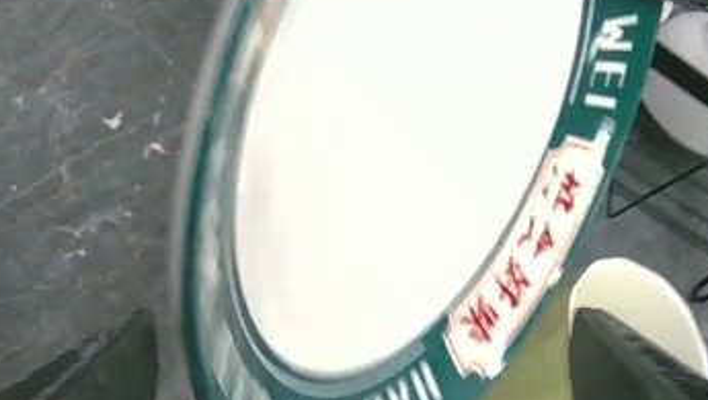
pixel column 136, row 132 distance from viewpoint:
457 millimetres
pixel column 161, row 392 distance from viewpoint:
403 millimetres
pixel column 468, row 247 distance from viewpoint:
262 millimetres
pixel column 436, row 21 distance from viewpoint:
211 millimetres
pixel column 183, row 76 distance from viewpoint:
486 millimetres
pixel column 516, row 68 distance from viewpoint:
252 millimetres
